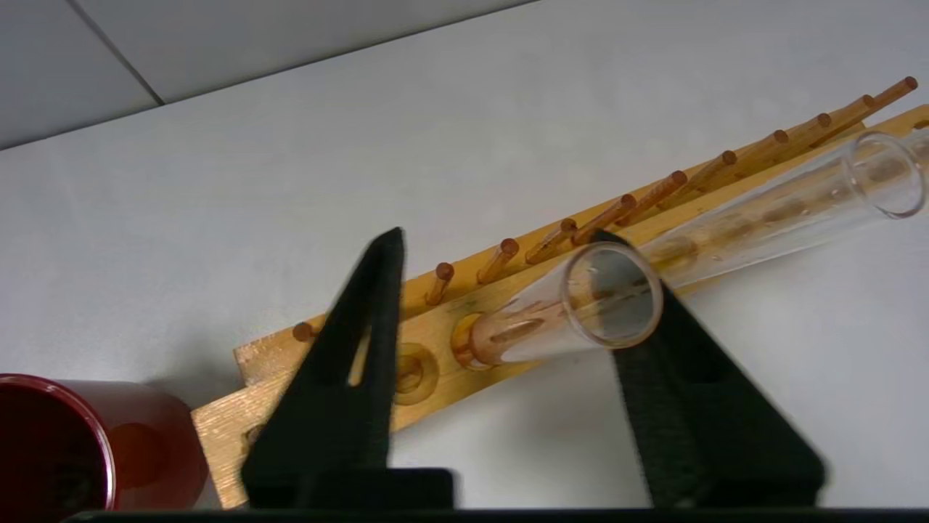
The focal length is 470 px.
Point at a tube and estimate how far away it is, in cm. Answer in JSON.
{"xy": [856, 187], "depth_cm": 9.1}
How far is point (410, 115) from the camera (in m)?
0.29
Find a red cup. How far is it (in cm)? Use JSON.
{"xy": [75, 451], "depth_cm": 21.0}
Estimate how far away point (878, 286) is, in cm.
29.3
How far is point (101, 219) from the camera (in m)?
0.26
